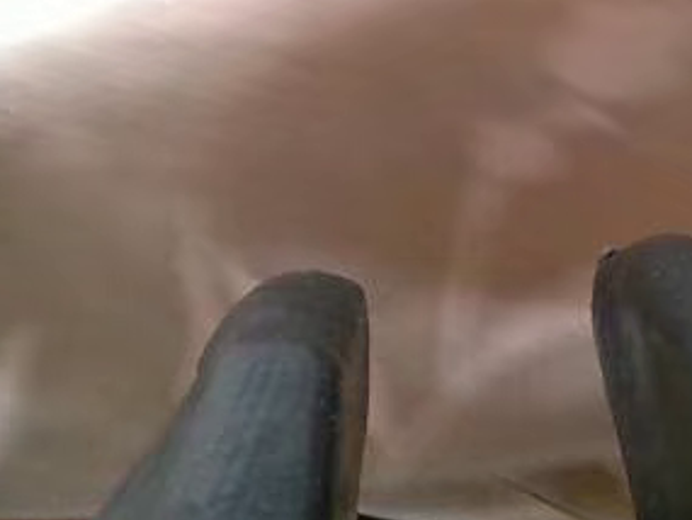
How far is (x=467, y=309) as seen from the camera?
0.499 ft

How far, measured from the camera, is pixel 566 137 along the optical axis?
0.130 m

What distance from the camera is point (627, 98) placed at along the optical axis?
0.400ft

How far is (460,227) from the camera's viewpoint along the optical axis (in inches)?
5.60

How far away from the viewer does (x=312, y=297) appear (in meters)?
0.083

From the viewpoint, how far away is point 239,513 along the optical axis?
0.061m

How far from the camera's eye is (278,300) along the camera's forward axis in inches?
3.22

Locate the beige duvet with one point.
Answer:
(673,44)

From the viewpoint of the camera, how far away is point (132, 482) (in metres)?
0.065
